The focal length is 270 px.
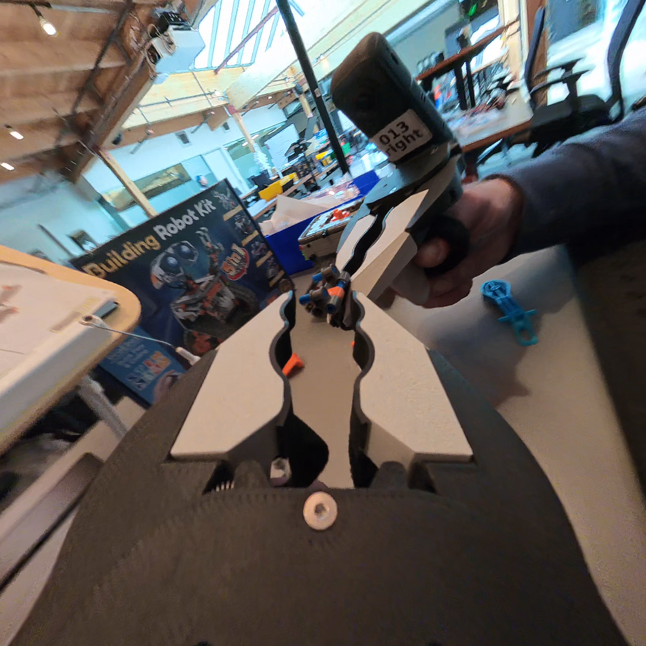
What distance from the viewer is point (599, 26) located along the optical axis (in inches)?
136.59

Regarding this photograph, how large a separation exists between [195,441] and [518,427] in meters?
0.207

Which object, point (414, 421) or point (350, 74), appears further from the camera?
point (350, 74)

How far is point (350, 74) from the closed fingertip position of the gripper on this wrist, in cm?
14.9

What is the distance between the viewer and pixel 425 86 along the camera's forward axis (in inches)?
90.46

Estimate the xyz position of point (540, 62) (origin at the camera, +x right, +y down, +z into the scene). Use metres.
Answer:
(1.980, -2.373, 2.471)

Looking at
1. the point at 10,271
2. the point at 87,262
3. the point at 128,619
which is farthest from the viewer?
the point at 87,262

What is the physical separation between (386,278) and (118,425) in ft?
0.966

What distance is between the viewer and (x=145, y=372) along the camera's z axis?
346 mm

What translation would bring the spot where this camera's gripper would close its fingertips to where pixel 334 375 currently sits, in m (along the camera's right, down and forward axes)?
(0.013, 0.075, 0.155)

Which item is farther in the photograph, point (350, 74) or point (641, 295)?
point (641, 295)

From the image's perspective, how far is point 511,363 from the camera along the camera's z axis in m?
0.222

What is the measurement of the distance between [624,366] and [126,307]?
0.402 m

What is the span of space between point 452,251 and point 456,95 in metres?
2.950

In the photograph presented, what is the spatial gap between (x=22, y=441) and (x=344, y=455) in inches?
140.47

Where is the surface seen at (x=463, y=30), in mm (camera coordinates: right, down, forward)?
(1012, -2112, 1957)

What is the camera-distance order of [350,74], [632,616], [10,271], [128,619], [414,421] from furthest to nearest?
[10,271] > [350,74] > [632,616] > [414,421] > [128,619]

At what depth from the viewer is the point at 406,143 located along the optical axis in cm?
21.4

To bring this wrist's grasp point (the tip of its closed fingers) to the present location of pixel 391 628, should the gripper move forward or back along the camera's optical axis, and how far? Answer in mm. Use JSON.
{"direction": "back", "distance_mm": 114}

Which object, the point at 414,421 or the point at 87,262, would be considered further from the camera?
the point at 87,262

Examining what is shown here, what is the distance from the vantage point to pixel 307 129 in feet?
10.223

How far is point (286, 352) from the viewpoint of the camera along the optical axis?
0.108 meters

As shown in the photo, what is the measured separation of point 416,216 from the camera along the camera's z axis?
0.163 meters

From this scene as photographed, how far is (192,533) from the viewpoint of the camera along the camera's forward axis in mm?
46

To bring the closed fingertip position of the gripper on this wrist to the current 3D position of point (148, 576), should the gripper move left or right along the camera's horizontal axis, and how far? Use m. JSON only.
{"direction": "left", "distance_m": 0.027}

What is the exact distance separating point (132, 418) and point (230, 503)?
514 millimetres

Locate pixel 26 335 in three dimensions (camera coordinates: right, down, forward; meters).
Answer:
(-0.223, 0.009, 0.204)
